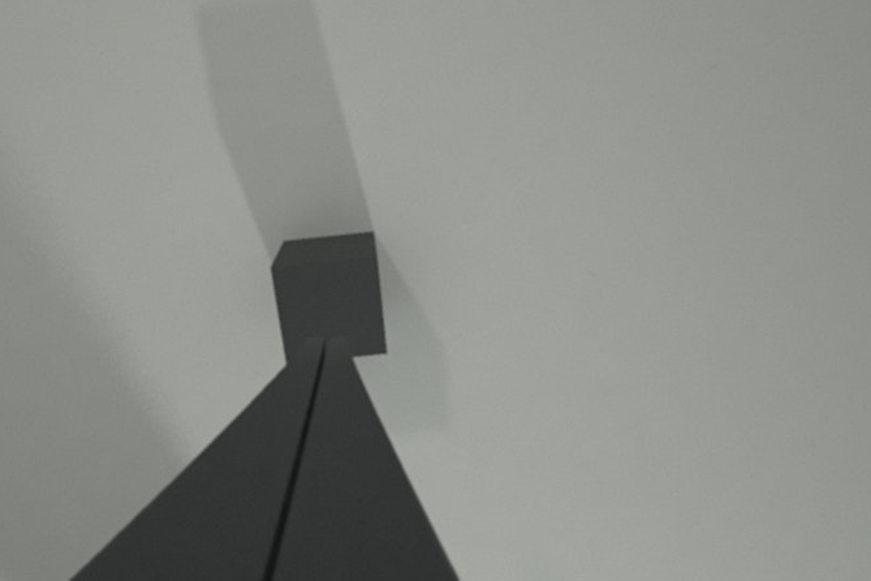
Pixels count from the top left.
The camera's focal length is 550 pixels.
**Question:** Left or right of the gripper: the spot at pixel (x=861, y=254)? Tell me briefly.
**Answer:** Looks like right.

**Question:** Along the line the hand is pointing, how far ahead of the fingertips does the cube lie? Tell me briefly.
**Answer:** Around 0.054 metres forward.

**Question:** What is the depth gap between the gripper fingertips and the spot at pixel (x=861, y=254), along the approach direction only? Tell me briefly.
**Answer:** 0.096 metres more.

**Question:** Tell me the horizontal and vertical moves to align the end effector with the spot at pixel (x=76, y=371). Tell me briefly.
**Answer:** About 0.111 metres to the left and 0.049 metres down.

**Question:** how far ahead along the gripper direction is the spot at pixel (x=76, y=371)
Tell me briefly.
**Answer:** Roughly 0.086 metres ahead of the tips.

